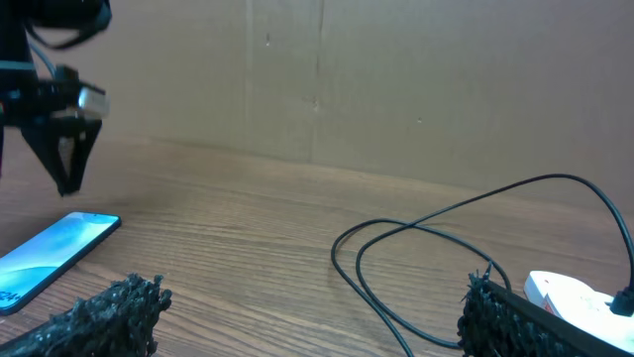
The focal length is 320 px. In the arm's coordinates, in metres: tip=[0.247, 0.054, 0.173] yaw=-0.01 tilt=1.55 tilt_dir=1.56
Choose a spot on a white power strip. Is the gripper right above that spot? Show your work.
White power strip: at (580, 297)
Spot straight below the gripper: below the image
Gap right in the image ≈ 0.241 m
Gap up in the image ≈ 0.135 m
Image right, in the arm's axes = (cos(yaw), sin(yaw)) = (cos(-0.01), sin(-0.01)) = (1.000, -0.010)
Image up, in the arm's axes = (-sin(yaw), cos(yaw)) = (0.010, 1.000)
Move = gap right × image right + gap up × image up = 0.241 × (1.000, -0.010) + 0.135 × (0.010, 1.000) = (0.242, 0.133) m
Target = tip + move = (0.247, 0.054) + (0.242, 0.133) = (0.489, 0.187) m
Length of the move = √(0.242² + 0.133²) = 0.276 m
Lined up (within 0.02 m)? 0.276 ≥ 0.02, so no
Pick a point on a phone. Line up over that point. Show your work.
Phone: at (36, 263)
Spot straight below the gripper: below the image
Gap right in the image ≈ -0.290 m
Gap up in the image ≈ 0.196 m
Image right, in the arm's axes = (cos(yaw), sin(yaw)) = (cos(-0.01), sin(-0.01)) = (1.000, -0.010)
Image up, in the arm's axes = (-sin(yaw), cos(yaw)) = (0.010, 1.000)
Move = gap right × image right + gap up × image up = -0.290 × (1.000, -0.010) + 0.196 × (0.010, 1.000) = (-0.288, 0.199) m
Target = tip + move = (0.247, 0.054) + (-0.288, 0.199) = (-0.041, 0.253) m
Length of the move = √((-0.288)² + 0.199²) = 0.350 m
Already lined up (within 0.02 m)? 0.350 ≥ 0.02, so no
